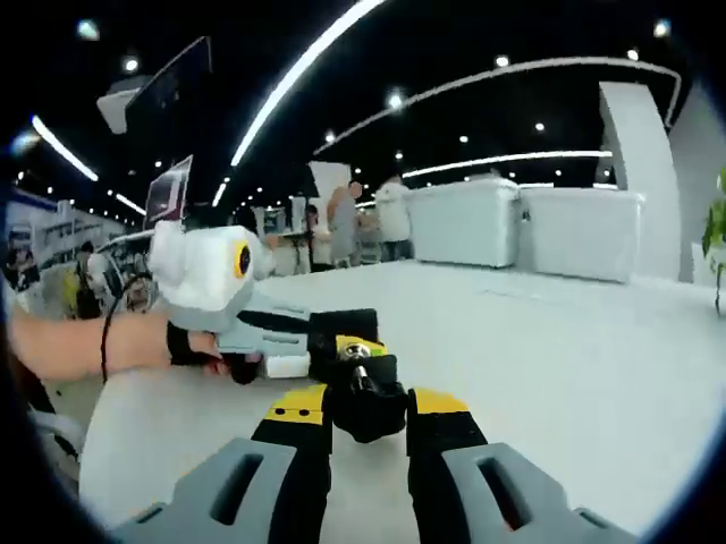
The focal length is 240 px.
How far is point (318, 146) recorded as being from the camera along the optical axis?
407.0 centimetres

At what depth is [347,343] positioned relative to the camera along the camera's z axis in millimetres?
175

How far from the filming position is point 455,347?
0.764 ft

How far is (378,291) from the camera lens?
485mm

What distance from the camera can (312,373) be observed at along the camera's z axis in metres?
0.162

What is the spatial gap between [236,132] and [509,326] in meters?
4.175

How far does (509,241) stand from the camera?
27.22 inches

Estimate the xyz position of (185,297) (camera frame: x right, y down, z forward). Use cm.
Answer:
(-12.2, 1.6, 12.0)

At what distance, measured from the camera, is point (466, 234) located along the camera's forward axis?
2.477ft

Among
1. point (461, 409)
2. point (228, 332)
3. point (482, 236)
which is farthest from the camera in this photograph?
point (482, 236)

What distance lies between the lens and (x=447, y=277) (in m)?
0.615

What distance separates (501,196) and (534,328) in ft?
1.705

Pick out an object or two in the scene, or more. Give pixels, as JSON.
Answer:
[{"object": "dark hanging monitor", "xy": [171, 78]}]

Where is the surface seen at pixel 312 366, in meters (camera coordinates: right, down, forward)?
(-0.044, 0.068, 0.161)

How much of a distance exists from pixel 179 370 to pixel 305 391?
0.176 m

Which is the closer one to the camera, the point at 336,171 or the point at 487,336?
the point at 487,336

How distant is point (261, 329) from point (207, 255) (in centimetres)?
6.8
